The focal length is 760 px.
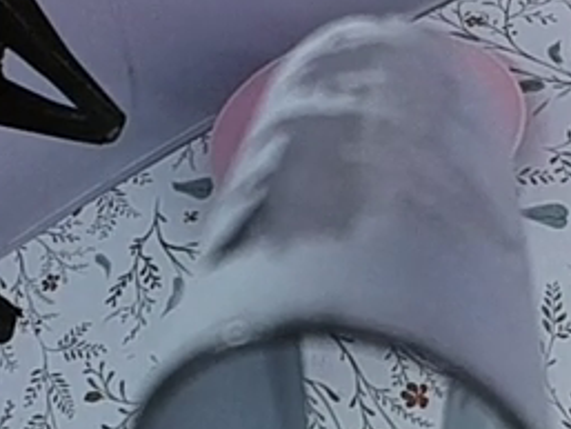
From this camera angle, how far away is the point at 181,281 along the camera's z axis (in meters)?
0.449

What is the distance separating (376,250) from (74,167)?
0.544 meters

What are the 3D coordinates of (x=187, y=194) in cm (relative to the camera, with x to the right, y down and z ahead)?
(-6.5, -1.4, 50.2)

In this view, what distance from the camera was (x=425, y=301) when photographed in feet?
0.173

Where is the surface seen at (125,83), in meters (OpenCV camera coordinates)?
(-0.120, -0.099, 0.557)

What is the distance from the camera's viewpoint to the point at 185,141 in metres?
0.575

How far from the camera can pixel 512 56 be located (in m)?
0.517

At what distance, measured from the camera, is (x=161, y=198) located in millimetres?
505

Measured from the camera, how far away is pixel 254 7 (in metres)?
0.576

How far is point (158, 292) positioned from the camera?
448 mm

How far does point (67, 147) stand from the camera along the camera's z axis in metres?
0.558

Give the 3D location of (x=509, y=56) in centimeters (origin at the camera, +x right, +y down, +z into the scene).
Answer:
(15.8, -11.5, 51.7)

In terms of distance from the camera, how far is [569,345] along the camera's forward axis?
352 millimetres
